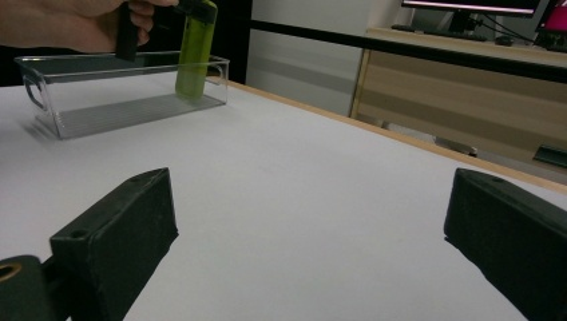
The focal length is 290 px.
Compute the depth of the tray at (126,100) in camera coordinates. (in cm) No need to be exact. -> I'd say 37 centimeters.
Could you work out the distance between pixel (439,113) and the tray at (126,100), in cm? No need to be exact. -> I get 137 centimeters.
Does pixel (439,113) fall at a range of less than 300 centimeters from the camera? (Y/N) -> Y.
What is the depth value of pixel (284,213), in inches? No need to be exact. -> That's 10 inches.
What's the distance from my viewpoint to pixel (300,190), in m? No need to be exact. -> Looks like 0.29 meters.
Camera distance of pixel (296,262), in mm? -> The depth is 209 millimeters.
